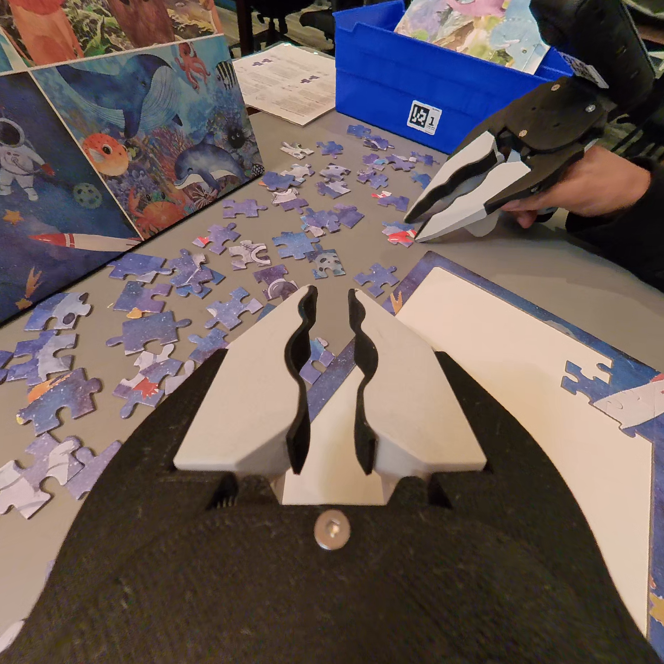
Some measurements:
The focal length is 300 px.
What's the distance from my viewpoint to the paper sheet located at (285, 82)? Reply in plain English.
Looks like 0.476m.
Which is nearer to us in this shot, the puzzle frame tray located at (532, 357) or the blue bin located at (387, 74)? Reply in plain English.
The puzzle frame tray, I think.
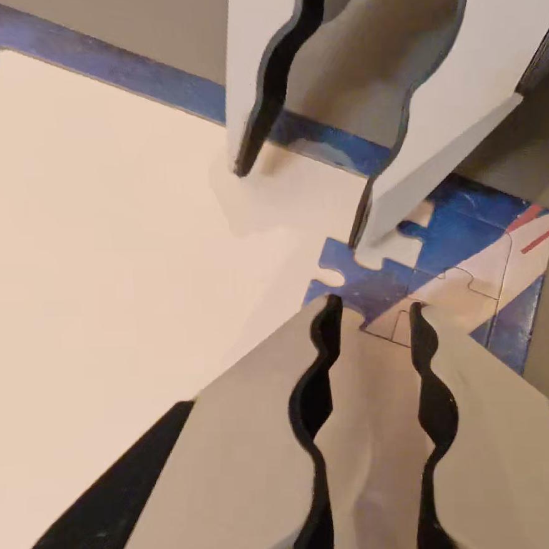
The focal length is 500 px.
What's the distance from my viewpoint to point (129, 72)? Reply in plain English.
Looks like 0.204m.
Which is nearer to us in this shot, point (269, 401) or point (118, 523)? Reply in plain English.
Point (118, 523), I think.
